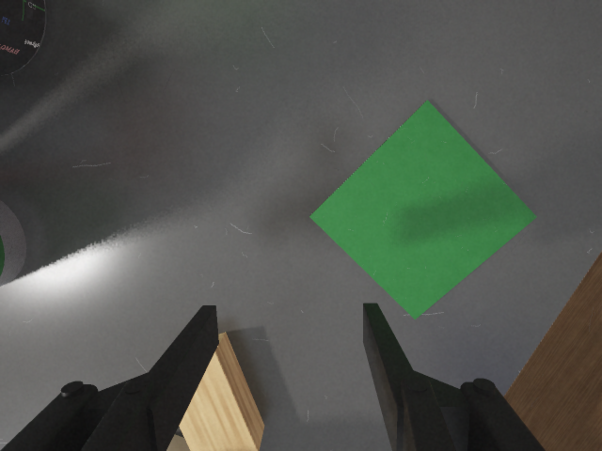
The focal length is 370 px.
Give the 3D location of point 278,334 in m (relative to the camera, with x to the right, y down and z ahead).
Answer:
(-0.013, 0.064, 0.215)

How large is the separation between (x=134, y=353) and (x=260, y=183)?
132mm

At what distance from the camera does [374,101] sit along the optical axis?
0.184 m

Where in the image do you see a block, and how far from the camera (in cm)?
(223,408), 20.3 cm

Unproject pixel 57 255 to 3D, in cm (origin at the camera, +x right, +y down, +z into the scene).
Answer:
(-14.2, 1.7, 21.4)

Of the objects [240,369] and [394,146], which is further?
[240,369]

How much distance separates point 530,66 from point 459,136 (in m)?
0.046

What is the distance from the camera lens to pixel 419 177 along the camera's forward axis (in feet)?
0.619

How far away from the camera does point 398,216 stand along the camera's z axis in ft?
0.635

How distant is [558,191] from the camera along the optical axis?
0.614ft

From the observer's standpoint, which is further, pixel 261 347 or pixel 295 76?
pixel 261 347

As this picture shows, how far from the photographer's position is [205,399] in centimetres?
20.3

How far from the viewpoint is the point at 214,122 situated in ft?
0.630

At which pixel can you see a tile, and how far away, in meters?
(422, 211), 0.192 meters

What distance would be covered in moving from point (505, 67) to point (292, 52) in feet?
0.341

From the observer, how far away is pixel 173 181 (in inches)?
7.88

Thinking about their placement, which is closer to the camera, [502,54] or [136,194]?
[502,54]

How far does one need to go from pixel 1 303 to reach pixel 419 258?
0.250 m

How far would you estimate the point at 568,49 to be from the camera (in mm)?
173
